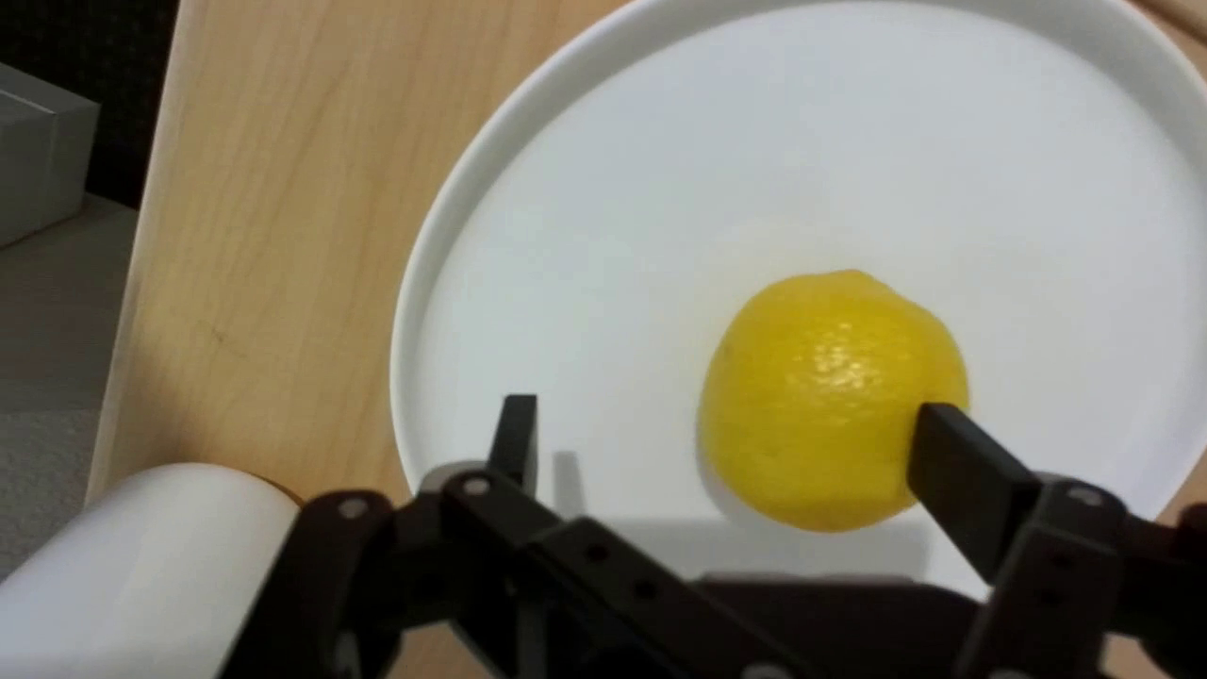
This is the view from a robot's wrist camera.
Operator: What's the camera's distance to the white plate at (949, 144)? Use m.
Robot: 0.191
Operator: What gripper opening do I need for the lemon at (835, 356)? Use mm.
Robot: 52
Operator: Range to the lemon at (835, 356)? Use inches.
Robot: 6.5
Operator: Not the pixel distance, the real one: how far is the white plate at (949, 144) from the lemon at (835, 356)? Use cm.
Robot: 7.5
